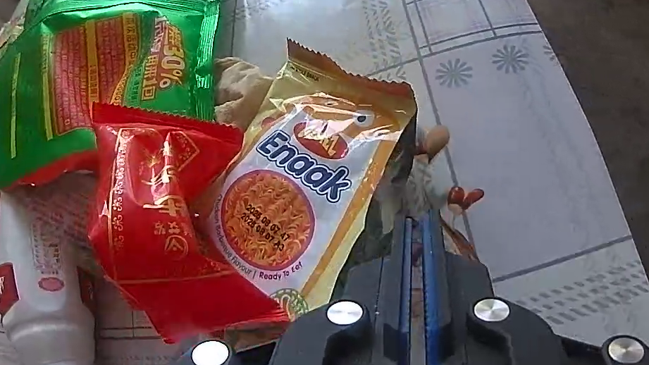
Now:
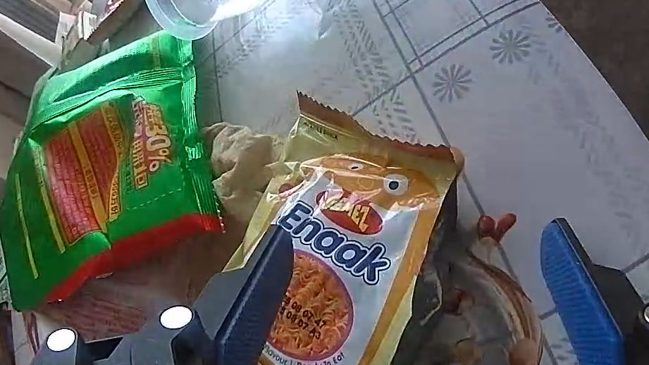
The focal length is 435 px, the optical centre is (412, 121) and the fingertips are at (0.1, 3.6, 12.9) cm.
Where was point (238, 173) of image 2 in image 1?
[244, 105]
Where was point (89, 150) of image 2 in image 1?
[100, 51]
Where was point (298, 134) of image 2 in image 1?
[284, 76]
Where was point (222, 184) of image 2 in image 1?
[224, 112]
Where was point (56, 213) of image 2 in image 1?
[52, 101]
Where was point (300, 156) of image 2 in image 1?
[285, 94]
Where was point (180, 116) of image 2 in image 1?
[196, 45]
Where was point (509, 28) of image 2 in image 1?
[513, 44]
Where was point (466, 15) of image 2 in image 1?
[478, 23]
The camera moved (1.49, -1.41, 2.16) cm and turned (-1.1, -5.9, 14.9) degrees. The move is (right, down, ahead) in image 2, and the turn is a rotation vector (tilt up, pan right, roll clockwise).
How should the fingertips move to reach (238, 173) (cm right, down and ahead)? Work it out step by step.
Same point in image 1: (244, 105)
Lens distortion: small
With the camera's turn undone = (244, 105) rotated by (1.1, 5.9, -14.9) degrees = (294, 134)
Disparity in x = 294 − 238 = 56 px
Pixels from centre = 294 − 412 = -118 px
Depth = (focal length × move right − pixels from centre × move ahead) / disparity = (435 × 1.49 − (-118) × 2.16) / 56 = (648.15 − (-254.88)) / 56 = 903.03 / 56 = 16.1 cm
Right of the camera ≈ -6.9 cm
Down from the camera ≈ 2.0 cm
Offset = (right, down, depth) − fingertips = (-6.9, 2.0, 16.1) − (0.1, 3.6, 12.9) = (-7.0, -1.6, 3.2) cm
Between the fingers? no
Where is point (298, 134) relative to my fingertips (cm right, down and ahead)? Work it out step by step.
Same point in image 1: (284, 76)
Lens distortion: small
With the camera's turn undone = (284, 76) rotated by (1.1, 5.9, -14.9) degrees = (323, 97)
Disparity in y = 97 − 134 = -37 px
Pixels from centre = 97 − 121 = -24 px
Depth = (focal length × move down − pixels from centre × move ahead) / disparity = (435 × (-1.41) − (-24) × 2.16) / (-37) = (-613.35 − (-51.84)) / (-37) = -561.51 / (-37) = 15.2 cm
Right of the camera = (x − centre x) × depth / focal length = (298 − 412) × 15.2 / 435 = -4.0 cm
Down from the camera = (y − centre y) × depth / focal length = (134 − 121) × 15.2 / 435 = 0.5 cm
Offset = (right, down, depth) − fingertips = (-4.0, 0.5, 15.2) − (0.1, 3.6, 12.9) = (-4.1, -3.1, 2.3) cm
Between the fingers? no
